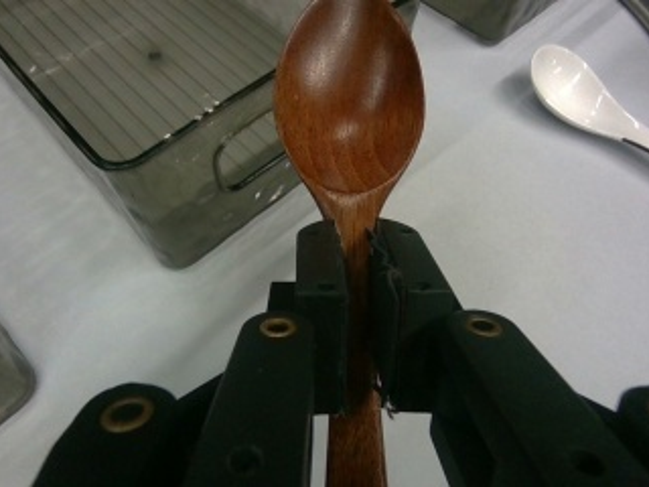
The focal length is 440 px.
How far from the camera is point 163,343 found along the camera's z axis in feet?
0.604

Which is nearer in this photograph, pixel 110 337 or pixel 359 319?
pixel 359 319

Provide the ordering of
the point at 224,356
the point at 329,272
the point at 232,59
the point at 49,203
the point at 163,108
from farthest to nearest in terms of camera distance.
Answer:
the point at 232,59
the point at 163,108
the point at 49,203
the point at 224,356
the point at 329,272

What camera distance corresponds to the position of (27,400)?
0.553 feet

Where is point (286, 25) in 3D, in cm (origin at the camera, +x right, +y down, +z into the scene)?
(-2.4, -13.6, 27.4)

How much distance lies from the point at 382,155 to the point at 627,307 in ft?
0.522

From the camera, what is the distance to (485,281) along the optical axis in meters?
0.206

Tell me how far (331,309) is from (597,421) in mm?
41

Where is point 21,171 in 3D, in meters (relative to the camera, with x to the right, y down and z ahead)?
(-0.157, -0.037, 0.223)

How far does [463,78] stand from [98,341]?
246mm

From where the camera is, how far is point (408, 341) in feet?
0.255

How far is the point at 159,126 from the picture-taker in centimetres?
24.0

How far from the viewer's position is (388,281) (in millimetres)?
85

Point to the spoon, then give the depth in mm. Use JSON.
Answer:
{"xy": [349, 100], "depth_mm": 120}

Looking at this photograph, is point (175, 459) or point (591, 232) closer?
point (175, 459)

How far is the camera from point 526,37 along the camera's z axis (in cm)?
29.3

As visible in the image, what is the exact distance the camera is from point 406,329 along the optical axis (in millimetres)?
78

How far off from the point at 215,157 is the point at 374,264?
0.291 ft
